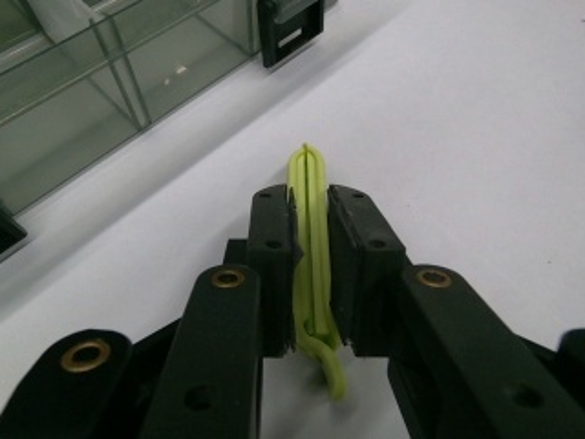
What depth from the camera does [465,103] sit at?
0.141 metres

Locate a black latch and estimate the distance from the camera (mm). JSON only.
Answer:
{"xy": [289, 32], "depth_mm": 133}

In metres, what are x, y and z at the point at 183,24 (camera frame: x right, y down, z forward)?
(-0.030, -0.054, 0.107)

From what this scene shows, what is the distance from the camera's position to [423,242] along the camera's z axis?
0.379ft

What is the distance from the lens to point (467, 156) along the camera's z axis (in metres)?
0.130

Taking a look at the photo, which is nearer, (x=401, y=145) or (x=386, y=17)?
(x=401, y=145)

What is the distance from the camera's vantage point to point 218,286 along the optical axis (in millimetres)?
67

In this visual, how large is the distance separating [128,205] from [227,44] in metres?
0.060

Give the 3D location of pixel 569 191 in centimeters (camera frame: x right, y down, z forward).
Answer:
(8.7, -0.9, 12.7)

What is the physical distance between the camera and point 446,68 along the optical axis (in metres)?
0.148

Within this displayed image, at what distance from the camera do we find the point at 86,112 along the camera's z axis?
10.4cm

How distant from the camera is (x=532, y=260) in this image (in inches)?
4.53

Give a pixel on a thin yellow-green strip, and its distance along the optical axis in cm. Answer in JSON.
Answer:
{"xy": [313, 240], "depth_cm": 9.5}

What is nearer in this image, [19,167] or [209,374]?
[209,374]

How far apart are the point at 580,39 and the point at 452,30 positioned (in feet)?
0.168

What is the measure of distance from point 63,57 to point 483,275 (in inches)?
4.75

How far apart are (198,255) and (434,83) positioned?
0.340 feet

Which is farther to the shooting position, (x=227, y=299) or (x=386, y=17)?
(x=386, y=17)

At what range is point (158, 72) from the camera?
113 millimetres
